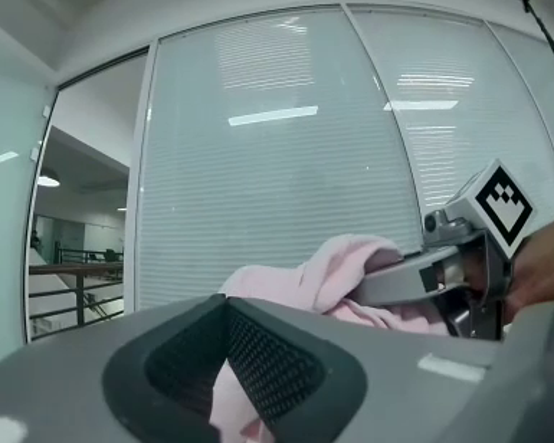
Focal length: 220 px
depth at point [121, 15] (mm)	964
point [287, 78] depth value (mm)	856
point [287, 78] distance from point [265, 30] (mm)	370
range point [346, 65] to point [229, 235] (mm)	915
